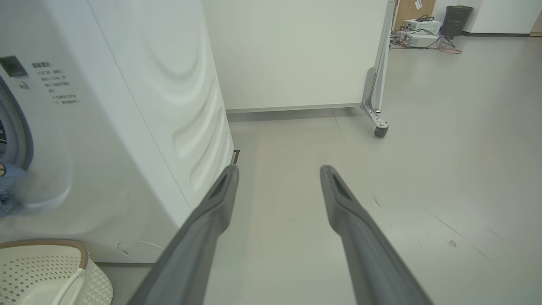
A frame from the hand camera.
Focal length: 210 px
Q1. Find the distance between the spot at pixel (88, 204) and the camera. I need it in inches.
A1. 13.6

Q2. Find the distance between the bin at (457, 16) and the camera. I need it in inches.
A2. 106.2

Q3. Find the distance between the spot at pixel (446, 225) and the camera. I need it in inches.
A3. 21.3

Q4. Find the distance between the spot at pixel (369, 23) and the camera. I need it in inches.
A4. 30.3

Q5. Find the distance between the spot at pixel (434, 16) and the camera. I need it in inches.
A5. 110.7

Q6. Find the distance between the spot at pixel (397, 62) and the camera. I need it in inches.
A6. 67.3

